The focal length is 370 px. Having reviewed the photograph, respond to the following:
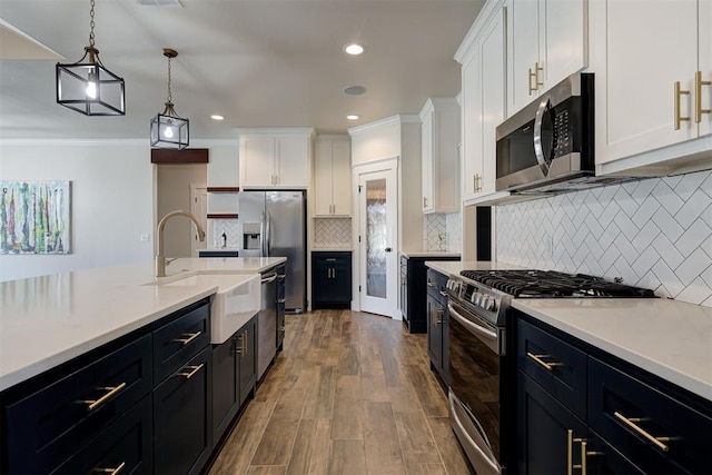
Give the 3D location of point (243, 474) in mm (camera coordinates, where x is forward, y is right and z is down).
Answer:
(1754, -536, 1125)

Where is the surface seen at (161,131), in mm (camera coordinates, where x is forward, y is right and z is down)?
(3014, -1584, -862)

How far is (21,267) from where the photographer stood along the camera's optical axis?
612 centimetres

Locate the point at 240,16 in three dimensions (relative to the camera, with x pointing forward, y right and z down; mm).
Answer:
(2623, -818, -1572)

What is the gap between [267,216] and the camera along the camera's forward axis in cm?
535

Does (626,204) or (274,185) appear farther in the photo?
(274,185)

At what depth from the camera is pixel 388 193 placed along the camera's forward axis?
503cm

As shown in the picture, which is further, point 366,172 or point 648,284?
point 366,172

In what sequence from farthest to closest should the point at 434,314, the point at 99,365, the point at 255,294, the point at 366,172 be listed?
the point at 366,172 > the point at 434,314 > the point at 255,294 > the point at 99,365

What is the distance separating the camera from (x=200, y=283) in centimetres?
191

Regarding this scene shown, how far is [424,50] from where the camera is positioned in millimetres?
3115

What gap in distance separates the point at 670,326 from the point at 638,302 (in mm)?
356

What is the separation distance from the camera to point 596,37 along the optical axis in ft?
4.50

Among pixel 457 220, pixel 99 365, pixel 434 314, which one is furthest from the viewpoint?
pixel 457 220

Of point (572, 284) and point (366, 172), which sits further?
point (366, 172)

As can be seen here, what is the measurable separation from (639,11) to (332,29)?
2.14 m

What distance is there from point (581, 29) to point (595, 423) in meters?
1.40

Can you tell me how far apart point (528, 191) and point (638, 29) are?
1032 mm

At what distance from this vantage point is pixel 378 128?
16.9 feet

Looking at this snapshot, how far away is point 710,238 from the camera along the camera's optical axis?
1229 mm

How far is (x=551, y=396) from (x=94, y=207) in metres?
7.13

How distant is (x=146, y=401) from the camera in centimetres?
118

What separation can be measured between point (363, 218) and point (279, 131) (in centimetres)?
181
